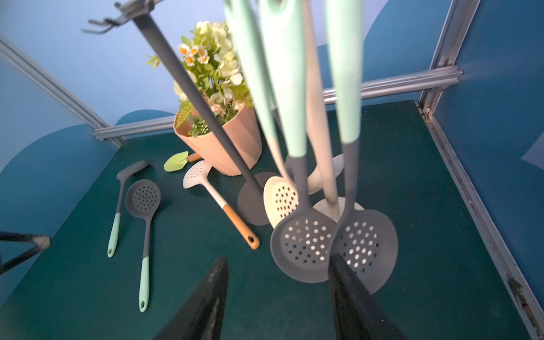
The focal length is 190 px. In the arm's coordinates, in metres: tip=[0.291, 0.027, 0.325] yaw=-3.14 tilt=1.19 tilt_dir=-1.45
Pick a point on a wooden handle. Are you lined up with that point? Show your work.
Wooden handle: at (250, 237)
Where the gripper would land, going straight down: (323, 316)
Error right in the image: about -0.140 m
Error up in the image: about 0.130 m
Image right, in the arm's axes = (cos(yaw), sin(yaw)) = (cos(-3.14), sin(-3.14)) = (-1.000, -0.002)
Image up, in the arm's axes = (-sin(yaw), cos(yaw)) = (0.002, -1.000)
Move = error right * image right + error up * image up = -0.140 * (-1.000, -0.002) + 0.130 * (0.002, -1.000) = (0.140, -0.130) m
New position = tip + move = (0.291, 0.027) + (0.140, -0.130) = (0.431, -0.103) m
Length of the move = sqrt(0.140^2 + (-0.130)^2) = 0.191 m
Lined up (within 0.02 m)? 0.191 >= 0.02, so no
